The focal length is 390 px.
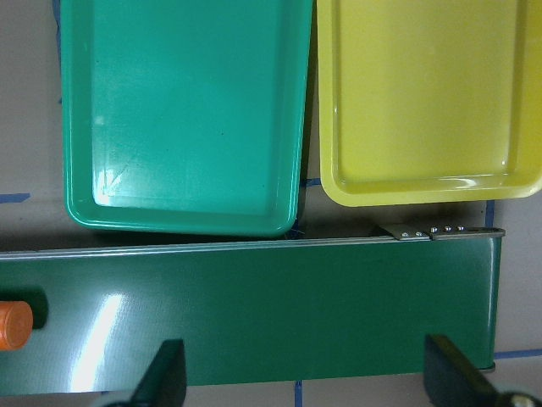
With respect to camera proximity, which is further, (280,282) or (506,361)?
(506,361)

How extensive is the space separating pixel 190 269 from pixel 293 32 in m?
0.267

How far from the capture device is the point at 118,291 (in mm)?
398

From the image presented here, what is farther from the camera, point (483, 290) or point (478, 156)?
point (478, 156)

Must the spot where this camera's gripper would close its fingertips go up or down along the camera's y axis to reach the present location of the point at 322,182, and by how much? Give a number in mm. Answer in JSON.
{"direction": "up", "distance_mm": 80}

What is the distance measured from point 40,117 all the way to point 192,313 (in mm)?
270

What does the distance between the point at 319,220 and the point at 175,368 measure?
34.5 cm

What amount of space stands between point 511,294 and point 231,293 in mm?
355

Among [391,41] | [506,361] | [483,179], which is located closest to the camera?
[391,41]

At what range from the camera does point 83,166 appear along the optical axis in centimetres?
42.9

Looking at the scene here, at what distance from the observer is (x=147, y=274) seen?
39.6 centimetres

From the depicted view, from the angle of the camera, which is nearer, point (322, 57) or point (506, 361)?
point (322, 57)

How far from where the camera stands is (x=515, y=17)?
1.411 ft

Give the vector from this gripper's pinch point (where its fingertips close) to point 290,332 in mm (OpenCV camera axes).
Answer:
(7, 77, 251)

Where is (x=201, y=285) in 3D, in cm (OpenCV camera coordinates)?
(-7.3, 8.3, 40.0)

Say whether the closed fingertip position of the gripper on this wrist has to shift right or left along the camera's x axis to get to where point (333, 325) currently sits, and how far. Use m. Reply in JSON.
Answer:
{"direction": "right", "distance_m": 0.051}

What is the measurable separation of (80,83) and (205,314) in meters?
0.273

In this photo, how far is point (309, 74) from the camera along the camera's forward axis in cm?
42.6

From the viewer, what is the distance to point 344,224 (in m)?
0.466

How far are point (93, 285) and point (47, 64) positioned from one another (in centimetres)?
23.9

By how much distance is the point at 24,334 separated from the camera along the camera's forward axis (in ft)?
1.251

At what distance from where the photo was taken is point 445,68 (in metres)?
0.437

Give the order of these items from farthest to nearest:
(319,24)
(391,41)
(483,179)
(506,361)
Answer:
1. (506,361)
2. (483,179)
3. (391,41)
4. (319,24)

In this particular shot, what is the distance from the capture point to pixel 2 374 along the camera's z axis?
406 millimetres

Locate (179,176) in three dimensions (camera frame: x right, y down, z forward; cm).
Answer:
(-10.6, -3.0, 44.6)

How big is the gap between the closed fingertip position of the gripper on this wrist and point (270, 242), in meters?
0.245

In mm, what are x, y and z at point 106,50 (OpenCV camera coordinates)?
(-177, -163, 418)
